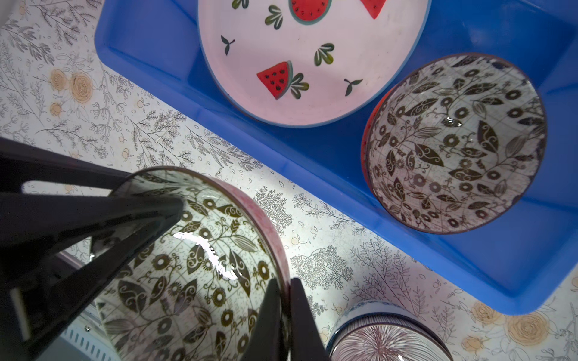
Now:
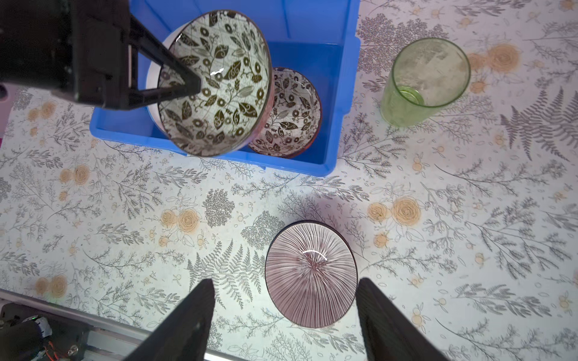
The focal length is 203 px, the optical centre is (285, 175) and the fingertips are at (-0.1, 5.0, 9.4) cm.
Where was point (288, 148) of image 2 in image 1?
[419, 198]
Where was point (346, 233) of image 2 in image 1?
[430, 318]
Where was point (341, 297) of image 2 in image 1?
out of view
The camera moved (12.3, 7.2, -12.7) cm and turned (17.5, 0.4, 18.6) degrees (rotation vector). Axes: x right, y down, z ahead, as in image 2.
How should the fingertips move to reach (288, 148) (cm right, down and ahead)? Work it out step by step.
In image 1: (419, 198)
Lens distortion: small
Corrected for the turn = (419, 198) rotated by (-17.5, -0.4, -18.6) degrees = (434, 216)
Parallax in x = 434 - 288 = 146 px
Pixels from centre = 434 - 285 = 149 px
Depth = (focal length * move right - pixels from centre * move ahead) / parallax = (203 * 12.3 - 149 * (-12.7)) / 146 = (2496.9 - (-1892.3)) / 146 = 4389.2 / 146 = 30.1 cm
Right of the camera: about 0.4 cm
Down from the camera: about -3.8 cm
From the fingertips = (right, down, depth) - fingertips = (0.4, -3.8, 30.1) - (-0.1, 5.0, 9.4) = (0.5, -8.8, 20.7) cm
Would the fingertips close on that exact spot? no
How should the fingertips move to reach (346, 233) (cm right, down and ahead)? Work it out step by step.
In image 1: (430, 318)
Lens distortion: small
Corrected for the turn = (430, 318) rotated by (-17.5, -0.4, -18.6) degrees = (528, 358)
Parallax in x = 528 - 346 = 182 px
Pixels from centre = 528 - 285 = 243 px
Depth = (focal length * move right - pixels from centre * move ahead) / parallax = (203 * 12.3 - 243 * (-12.7)) / 182 = (2496.9 - (-3086.1)) / 182 = 5583 / 182 = 30.7 cm
Right of the camera: about 9.2 cm
Down from the camera: about 8.2 cm
From the fingertips = (right, down, depth) - fingertips = (9.2, 8.2, 30.7) - (-0.1, 5.0, 9.4) = (9.3, 3.2, 21.3) cm
Would the fingertips close on that exact spot? no
